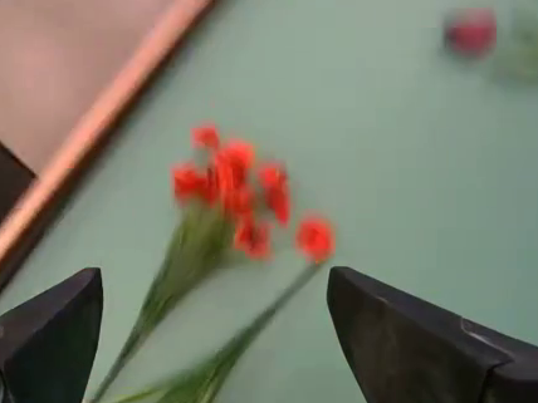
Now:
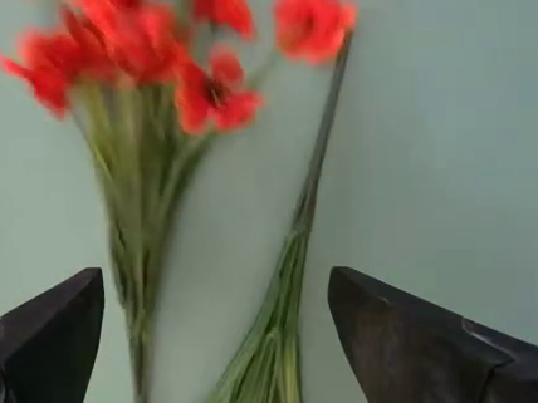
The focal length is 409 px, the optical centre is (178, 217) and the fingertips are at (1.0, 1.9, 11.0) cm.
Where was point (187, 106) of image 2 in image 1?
[238, 236]
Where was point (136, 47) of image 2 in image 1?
[232, 198]
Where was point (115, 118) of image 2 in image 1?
[200, 222]
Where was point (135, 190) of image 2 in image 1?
[186, 262]
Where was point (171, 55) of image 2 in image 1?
[245, 210]
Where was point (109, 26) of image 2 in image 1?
[225, 184]
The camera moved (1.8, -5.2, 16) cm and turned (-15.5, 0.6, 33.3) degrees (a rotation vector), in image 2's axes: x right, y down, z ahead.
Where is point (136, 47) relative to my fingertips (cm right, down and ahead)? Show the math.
In image 1: (232, 198)
Lens distortion: small
With the camera's turn undone = (232, 198) rotated by (15.5, -0.6, -33.3) degrees = (178, 62)
Parallax in x = 178 - 136 = 42 px
Pixels from centre = 178 - 178 = 0 px
Depth = (focal length · move right - pixels from centre · move ahead) / parallax = (409 · 1.8 - 0 · 16) / 42 = (736.2 - 0) / 42 = 736.2 / 42 = 17.5 cm
Right of the camera = (x - centre x) · depth / focal length = (136 - 178) · 17.5 / 409 = -1.8 cm
Down from the camera = (y - centre y) · depth / focal length = (47 - 217) · 17.5 / 409 = -7.3 cm
From the fingertips = (right, down, depth) - fingertips = (-1.8, -7.3, 17.5) - (1.0, 1.9, 11.0) = (-2.8, -9.2, 6.5) cm
Between the fingers? no
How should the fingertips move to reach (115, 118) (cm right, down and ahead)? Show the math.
In image 1: (200, 222)
Lens distortion: small
With the camera's turn undone = (200, 222) rotated by (15.5, -0.6, -33.3) degrees = (164, 103)
Parallax in x = 164 - 115 = 49 px
Pixels from centre = 164 - 178 = -14 px
Depth = (focal length · move right - pixels from centre · move ahead) / parallax = (409 · 1.8 - (-14) · 16) / 49 = (736.2 - (-224)) / 49 = 960.2 / 49 = 19.6 cm
Right of the camera = (x - centre x) · depth / focal length = (115 - 178) · 19.6 / 409 = -3.0 cm
Down from the camera = (y - centre y) · depth / focal length = (118 - 217) · 19.6 / 409 = -4.7 cm
From the fingertips = (right, down, depth) - fingertips = (-3.0, -4.7, 19.6) - (1.0, 1.9, 11.0) = (-4.0, -6.6, 8.6) cm
Between the fingers? no
